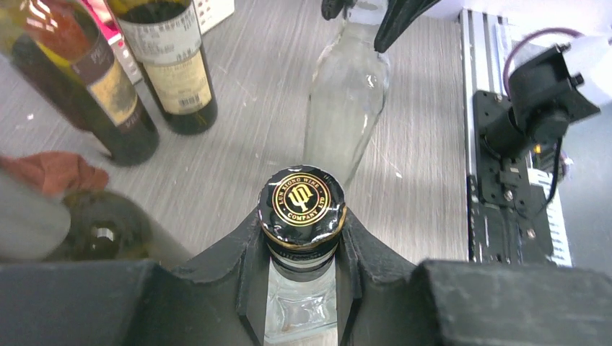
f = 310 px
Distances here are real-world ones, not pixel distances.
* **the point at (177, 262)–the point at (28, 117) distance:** 354 millimetres
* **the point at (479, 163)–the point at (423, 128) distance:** 93 millimetres
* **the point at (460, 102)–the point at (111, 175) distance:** 518 millimetres
